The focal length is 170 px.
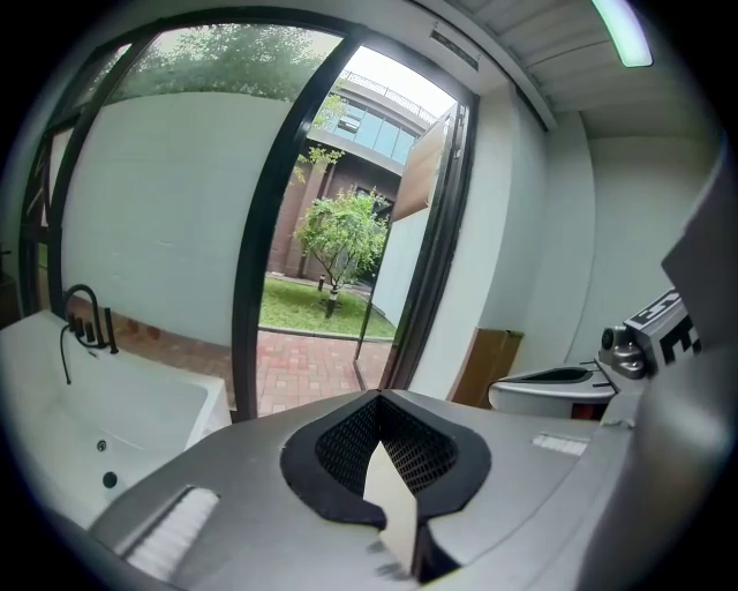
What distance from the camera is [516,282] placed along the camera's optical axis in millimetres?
818

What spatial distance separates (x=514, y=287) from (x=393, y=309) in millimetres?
795

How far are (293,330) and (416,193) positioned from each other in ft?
7.27

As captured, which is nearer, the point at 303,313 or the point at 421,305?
the point at 421,305

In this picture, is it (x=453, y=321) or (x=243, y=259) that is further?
(x=453, y=321)

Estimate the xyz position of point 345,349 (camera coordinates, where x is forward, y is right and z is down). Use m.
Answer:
(2.276, -0.366, 0.708)

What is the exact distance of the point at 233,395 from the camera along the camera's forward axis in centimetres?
64.5

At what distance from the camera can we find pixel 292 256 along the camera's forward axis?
6444 mm

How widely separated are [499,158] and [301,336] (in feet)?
8.67

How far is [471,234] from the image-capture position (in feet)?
2.67

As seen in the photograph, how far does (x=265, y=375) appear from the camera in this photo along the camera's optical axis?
1.34 meters

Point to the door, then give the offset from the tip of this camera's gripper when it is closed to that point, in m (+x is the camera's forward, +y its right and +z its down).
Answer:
(421, 173), offset (1.030, 0.365, -0.993)

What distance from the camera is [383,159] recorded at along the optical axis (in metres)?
6.41

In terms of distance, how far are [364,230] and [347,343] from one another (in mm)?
2514

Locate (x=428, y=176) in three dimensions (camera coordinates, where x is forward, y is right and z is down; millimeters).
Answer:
(1036, 387, -839)

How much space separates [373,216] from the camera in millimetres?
3681

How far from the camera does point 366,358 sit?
161.8cm

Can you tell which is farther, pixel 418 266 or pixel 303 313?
pixel 303 313
